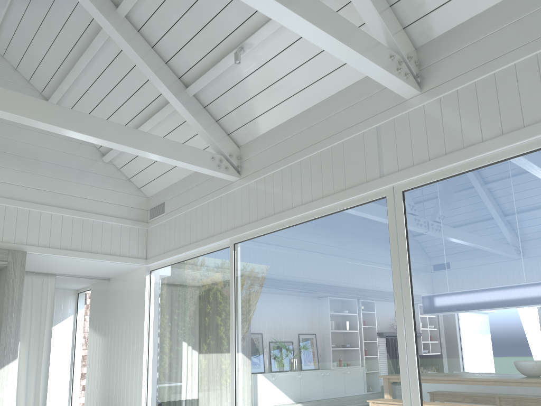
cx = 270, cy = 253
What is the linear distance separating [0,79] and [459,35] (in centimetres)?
553

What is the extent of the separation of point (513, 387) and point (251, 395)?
2629mm

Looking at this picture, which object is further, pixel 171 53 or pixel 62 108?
pixel 171 53

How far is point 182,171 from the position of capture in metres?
6.26

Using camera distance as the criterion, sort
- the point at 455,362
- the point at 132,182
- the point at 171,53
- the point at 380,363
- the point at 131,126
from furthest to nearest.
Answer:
the point at 132,182, the point at 131,126, the point at 171,53, the point at 380,363, the point at 455,362

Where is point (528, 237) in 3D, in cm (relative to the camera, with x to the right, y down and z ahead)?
(164, -10, 296)

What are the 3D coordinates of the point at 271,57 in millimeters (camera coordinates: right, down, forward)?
(12, -1837, 4363)

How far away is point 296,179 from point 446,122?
159cm

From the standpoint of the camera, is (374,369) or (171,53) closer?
(374,369)

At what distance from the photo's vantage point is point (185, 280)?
20.2ft

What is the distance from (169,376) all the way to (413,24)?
16.1 ft

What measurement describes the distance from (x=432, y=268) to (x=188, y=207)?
3627mm

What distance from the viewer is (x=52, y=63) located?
18.9ft

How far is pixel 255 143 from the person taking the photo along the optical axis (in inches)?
205

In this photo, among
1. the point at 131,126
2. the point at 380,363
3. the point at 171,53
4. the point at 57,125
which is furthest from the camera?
the point at 131,126

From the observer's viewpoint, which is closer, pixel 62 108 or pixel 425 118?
pixel 425 118

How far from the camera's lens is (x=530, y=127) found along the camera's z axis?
2993 millimetres

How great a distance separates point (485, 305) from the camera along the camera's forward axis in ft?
10.2

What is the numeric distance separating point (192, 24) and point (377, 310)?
319 centimetres

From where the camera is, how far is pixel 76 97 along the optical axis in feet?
19.8

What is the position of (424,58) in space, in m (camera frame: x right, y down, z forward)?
(1.21, -1.53, 3.66)

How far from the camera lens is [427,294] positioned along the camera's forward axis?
3.44 metres

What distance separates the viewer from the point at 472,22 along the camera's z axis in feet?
11.1
